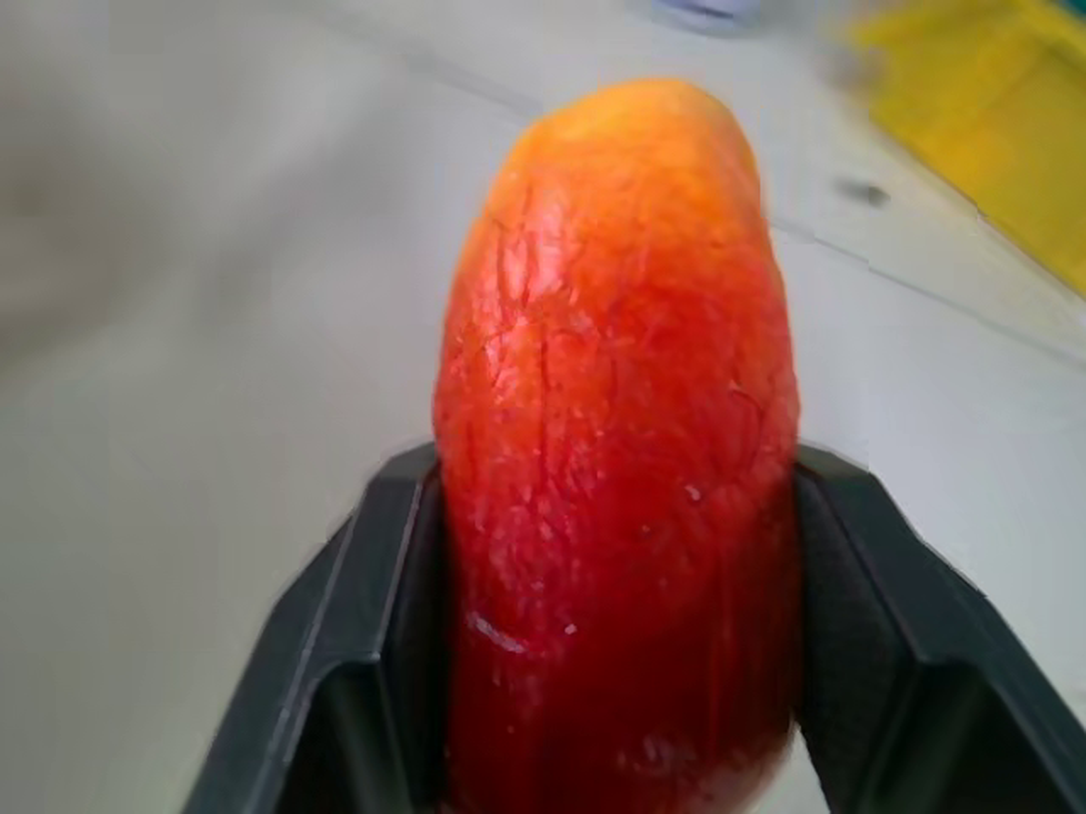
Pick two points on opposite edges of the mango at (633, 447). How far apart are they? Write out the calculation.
Real span ≈ 3.9 cm
Endpoints: (439, 451), (795, 444)
Span in pixels = sqrt((795 - 439)^2 + (451 - 444)^2) = 356 px
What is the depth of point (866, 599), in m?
0.060
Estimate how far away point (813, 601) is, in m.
0.070
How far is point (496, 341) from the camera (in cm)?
7.1
